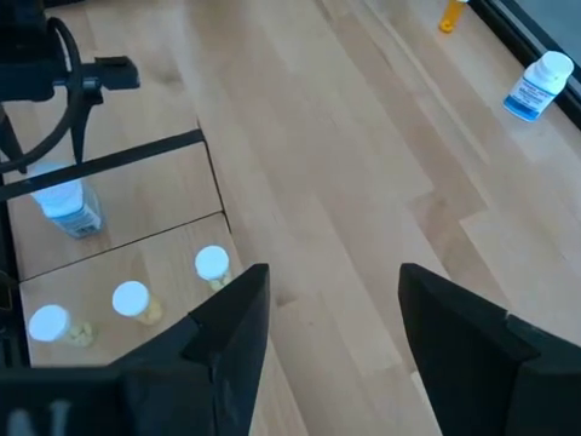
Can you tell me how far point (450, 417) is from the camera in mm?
83

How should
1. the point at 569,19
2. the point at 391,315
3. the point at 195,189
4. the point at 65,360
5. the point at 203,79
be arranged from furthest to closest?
the point at 569,19 > the point at 203,79 > the point at 195,189 > the point at 391,315 > the point at 65,360

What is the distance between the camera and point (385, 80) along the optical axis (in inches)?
21.51

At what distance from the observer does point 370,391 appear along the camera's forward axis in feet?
1.236

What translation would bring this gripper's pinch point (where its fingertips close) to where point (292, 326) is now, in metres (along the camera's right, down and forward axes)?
(-0.012, 0.094, 0.294)

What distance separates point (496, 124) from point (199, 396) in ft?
1.886

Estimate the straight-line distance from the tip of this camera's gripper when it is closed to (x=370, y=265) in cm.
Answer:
33.4

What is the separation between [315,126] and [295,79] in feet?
0.276

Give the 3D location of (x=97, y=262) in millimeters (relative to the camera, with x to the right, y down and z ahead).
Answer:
(-184, 42, 377)

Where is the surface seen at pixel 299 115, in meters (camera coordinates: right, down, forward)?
(0.013, -0.136, 0.516)

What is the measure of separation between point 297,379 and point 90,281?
0.713ft

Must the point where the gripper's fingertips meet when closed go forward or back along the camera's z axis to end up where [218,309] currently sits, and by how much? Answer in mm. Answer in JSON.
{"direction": "back", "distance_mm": 32}

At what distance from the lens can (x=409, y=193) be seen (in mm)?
473

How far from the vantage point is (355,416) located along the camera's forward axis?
36.8 cm

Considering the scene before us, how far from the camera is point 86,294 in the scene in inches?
14.32

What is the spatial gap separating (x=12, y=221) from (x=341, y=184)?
1.241 feet

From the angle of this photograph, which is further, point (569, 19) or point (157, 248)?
point (569, 19)

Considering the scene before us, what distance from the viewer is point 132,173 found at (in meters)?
0.472

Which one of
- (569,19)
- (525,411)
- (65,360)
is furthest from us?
(569,19)

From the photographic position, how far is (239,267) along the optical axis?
38.2 centimetres

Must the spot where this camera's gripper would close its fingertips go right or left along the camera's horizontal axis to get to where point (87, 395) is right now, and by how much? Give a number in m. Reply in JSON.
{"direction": "left", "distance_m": 0.032}

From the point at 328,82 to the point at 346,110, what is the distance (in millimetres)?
53

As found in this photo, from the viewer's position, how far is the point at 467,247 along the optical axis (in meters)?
0.443

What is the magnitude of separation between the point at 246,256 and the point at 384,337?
170 mm

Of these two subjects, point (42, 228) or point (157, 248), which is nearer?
point (157, 248)

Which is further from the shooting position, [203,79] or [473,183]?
[203,79]

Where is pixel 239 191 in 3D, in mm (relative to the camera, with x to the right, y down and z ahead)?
(-61, -31, 467)
